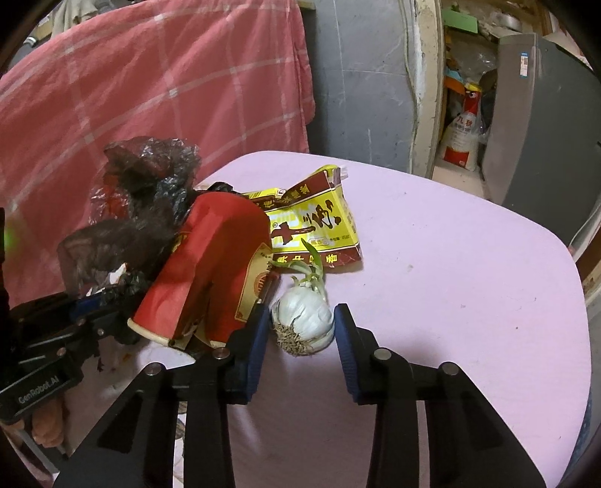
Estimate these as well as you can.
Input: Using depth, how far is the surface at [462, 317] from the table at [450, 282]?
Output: ~0.026 metres
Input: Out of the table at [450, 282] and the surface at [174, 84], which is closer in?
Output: the table at [450, 282]
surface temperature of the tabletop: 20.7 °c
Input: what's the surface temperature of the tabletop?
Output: the tabletop's surface temperature is 20.7 °c.
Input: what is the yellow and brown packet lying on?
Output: the pale pinkish table
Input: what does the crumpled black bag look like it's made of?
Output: it looks like thin, see-through plastic.
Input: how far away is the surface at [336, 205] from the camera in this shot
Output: ~0.127 metres
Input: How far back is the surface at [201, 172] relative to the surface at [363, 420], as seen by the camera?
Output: ~0.182 metres
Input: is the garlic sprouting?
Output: yes, it has green shoots
